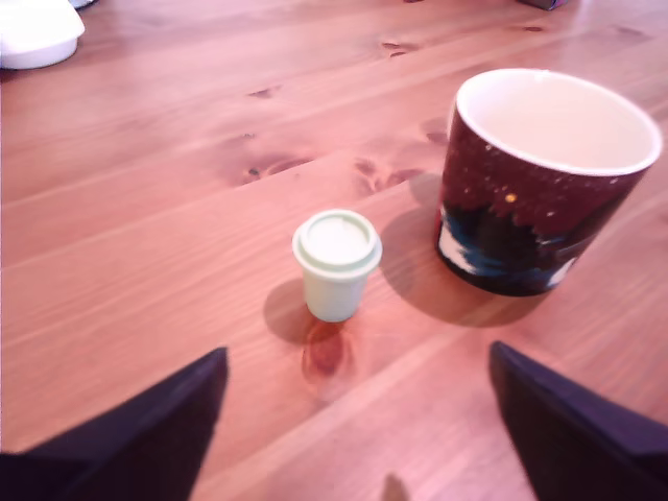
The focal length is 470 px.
Query: The spot at <251, 354> to the reddish-brown varnished wooden desk @ <157, 209>, how far?
A: 3 centimetres
B: 22 centimetres
C: 5 centimetres
D: 11 centimetres
Result: D
Query: Which of the two, the reddish-brown varnished wooden desk @ <157, 209> or the spot at <159, 439>, is further from the camera?
A: the reddish-brown varnished wooden desk @ <157, 209>
B: the spot at <159, 439>
Result: A
Query: Which is nearer in depth, the spot at <251, 354> or the spot at <144, 86>?
A: the spot at <251, 354>
B: the spot at <144, 86>
Result: A
Query: Between the spot at <144, 86> and the spot at <402, 94>, what's the distance?
A: 9 centimetres
B: 41 centimetres
C: 4 centimetres
D: 19 centimetres
Result: D
Query: Along the viewing direction, how far away is the spot at <113, 166>?
A: 15 centimetres
B: 28 centimetres
Result: B
